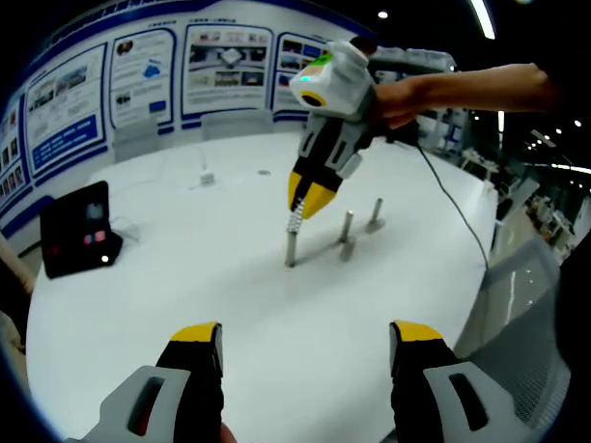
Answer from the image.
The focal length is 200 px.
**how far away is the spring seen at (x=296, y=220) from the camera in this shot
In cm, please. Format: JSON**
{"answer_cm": 26}

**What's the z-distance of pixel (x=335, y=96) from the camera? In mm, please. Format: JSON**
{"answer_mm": 162}

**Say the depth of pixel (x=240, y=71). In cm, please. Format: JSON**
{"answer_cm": 168}

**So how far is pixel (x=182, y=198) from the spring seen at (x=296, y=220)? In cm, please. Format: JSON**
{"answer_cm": 33}

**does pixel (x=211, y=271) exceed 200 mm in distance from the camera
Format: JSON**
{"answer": true}

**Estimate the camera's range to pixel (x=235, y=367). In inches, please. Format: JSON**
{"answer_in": 6}

